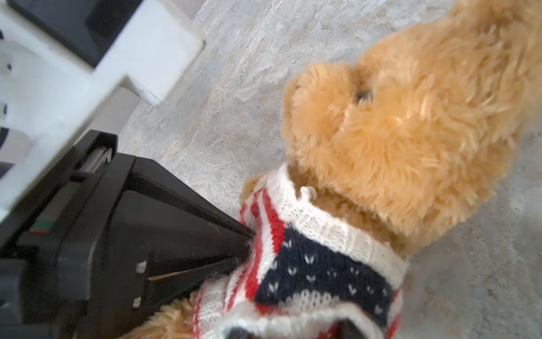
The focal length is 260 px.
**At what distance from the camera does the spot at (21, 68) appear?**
Depth: 3.4 in.

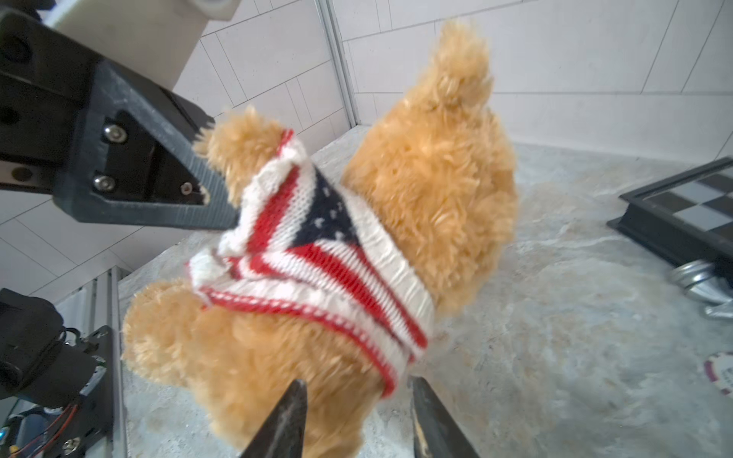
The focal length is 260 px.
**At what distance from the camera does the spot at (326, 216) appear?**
Depth: 4.1 in.

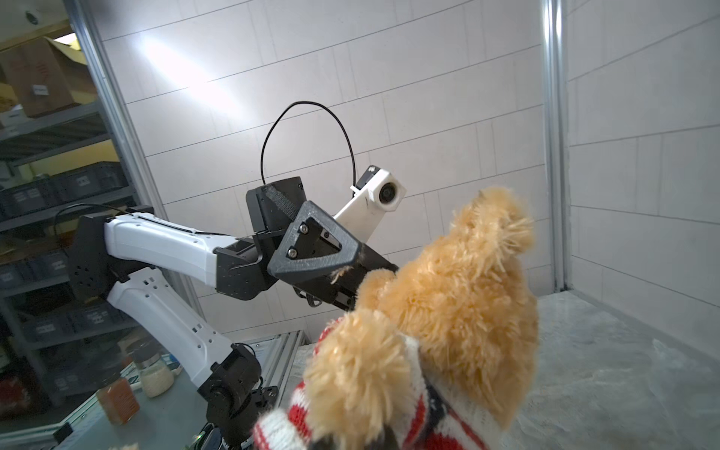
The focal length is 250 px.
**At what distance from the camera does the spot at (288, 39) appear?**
Depth: 24.1 in.

